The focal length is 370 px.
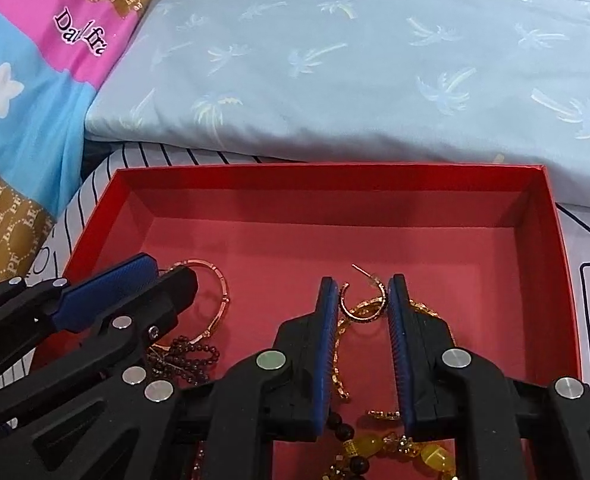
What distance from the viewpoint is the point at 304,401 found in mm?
77

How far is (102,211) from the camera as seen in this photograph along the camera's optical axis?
0.666 ft

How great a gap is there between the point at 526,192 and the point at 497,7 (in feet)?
0.666

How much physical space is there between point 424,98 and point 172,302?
17.1 centimetres

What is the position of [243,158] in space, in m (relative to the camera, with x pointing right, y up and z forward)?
(-0.035, 0.053, 0.241)

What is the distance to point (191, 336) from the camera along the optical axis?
0.627 feet

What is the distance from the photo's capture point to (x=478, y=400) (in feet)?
0.202

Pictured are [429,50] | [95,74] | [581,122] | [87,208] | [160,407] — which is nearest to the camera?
[160,407]

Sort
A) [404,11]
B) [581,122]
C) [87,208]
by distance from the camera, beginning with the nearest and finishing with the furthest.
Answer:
[581,122], [404,11], [87,208]

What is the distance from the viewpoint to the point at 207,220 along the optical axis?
23.0cm

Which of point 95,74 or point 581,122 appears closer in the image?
point 581,122

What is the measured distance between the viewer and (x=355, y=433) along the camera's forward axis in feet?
0.468

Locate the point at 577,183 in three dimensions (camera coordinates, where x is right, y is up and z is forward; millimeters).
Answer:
(141, 26, 144)

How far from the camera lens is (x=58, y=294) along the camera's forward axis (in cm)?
12.5

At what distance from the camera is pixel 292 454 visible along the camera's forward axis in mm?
145

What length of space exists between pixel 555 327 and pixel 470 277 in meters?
0.058

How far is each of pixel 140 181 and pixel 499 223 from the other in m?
0.209

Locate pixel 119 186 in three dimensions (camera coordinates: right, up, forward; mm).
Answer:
(-113, 30, 214)

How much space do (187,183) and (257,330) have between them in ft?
0.294

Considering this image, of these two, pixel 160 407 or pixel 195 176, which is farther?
pixel 195 176

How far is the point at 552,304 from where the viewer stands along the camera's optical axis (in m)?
0.114

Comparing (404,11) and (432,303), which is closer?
(432,303)

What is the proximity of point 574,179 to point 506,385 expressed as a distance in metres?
0.138
